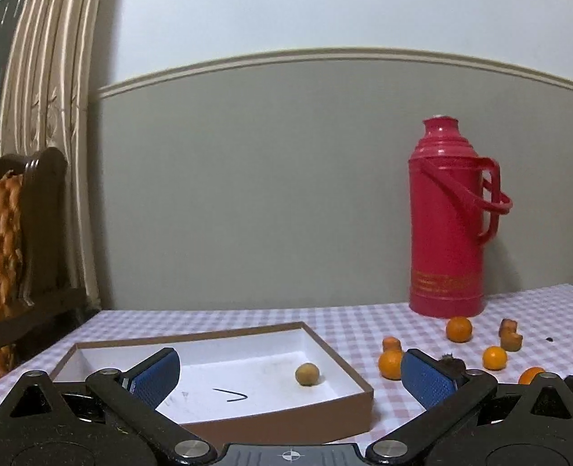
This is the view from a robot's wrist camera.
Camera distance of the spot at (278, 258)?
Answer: 28.4in.
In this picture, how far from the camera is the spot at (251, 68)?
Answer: 27.7in.
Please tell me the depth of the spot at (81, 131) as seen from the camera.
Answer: 27.2in.
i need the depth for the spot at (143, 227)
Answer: 29.3in.
